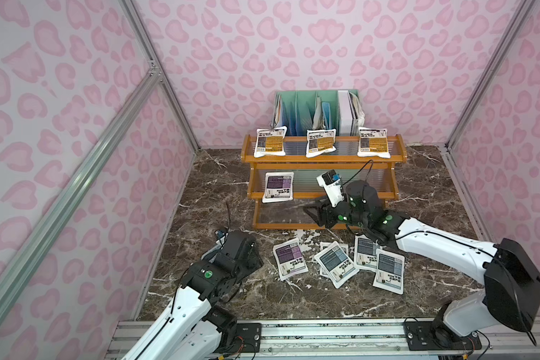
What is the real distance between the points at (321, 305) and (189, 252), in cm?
48.1
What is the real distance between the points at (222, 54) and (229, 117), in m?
0.283
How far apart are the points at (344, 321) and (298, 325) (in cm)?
13.5
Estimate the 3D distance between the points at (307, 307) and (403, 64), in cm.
89.7
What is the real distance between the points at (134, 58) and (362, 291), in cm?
103.3
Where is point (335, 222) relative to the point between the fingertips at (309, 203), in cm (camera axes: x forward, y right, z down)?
-6.4, 7.0, 4.2
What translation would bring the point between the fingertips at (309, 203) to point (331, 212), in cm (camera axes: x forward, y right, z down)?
-8.5, 6.0, 1.3
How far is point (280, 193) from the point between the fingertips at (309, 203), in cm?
12.4
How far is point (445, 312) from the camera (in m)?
0.659
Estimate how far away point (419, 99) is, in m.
1.099
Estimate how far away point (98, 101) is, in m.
0.719
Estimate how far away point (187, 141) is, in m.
1.208
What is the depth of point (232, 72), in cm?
99.9
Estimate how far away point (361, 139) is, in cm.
82.7
